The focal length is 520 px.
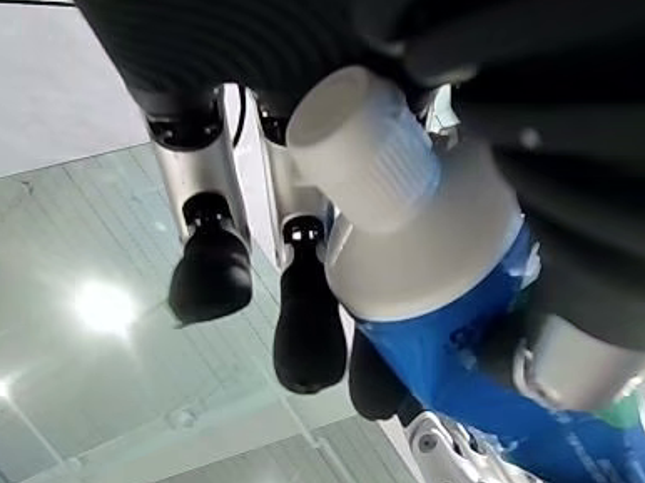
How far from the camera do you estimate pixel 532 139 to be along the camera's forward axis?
61 mm

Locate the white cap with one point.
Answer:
(366, 152)

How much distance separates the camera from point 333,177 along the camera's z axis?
3.79 inches

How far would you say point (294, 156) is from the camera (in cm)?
9.7

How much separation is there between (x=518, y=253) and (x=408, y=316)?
2.6cm

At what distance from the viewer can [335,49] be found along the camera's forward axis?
3.16 inches

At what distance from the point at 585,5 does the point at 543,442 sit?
111 millimetres

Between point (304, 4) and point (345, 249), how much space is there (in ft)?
0.180

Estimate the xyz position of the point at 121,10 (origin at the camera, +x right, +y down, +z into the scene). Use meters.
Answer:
(-0.026, -0.030, 0.074)

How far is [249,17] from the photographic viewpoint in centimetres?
7.4

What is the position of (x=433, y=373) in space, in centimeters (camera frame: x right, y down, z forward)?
(2.6, 3.1, 11.8)

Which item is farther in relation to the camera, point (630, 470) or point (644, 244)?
point (630, 470)

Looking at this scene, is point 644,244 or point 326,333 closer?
point 644,244

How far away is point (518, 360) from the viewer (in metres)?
0.100

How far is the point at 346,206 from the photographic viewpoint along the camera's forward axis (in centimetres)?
10.2

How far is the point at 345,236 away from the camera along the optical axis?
0.115 meters

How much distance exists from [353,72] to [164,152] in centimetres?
5.5

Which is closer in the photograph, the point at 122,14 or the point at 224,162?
the point at 122,14
